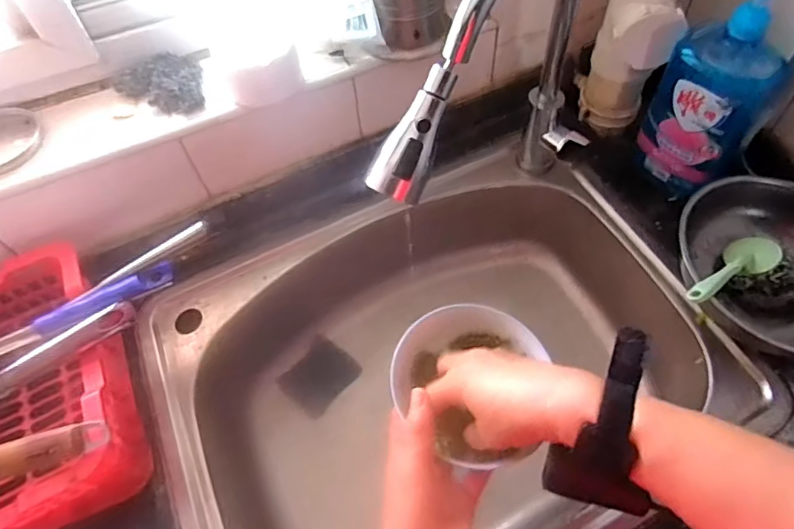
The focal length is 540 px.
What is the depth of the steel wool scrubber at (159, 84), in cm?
57.6
